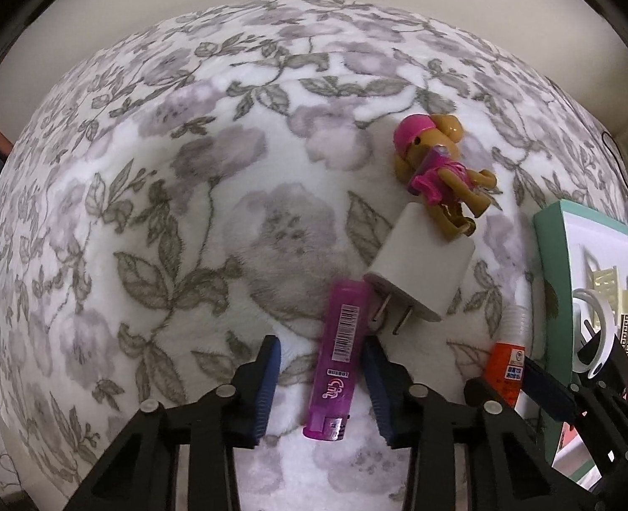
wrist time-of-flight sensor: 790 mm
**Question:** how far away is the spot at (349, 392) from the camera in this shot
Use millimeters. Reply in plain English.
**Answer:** It's 107 millimetres away.

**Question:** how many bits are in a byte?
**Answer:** eight bits

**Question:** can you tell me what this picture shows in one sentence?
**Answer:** a black gripper is reaching around a small purple tube on a floral cloth, with a white plug, a little toy figure and a few other small things nearby.

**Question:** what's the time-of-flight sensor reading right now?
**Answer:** 790 mm

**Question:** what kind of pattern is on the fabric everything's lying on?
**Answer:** flowers and leaves

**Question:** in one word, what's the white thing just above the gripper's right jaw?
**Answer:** charger

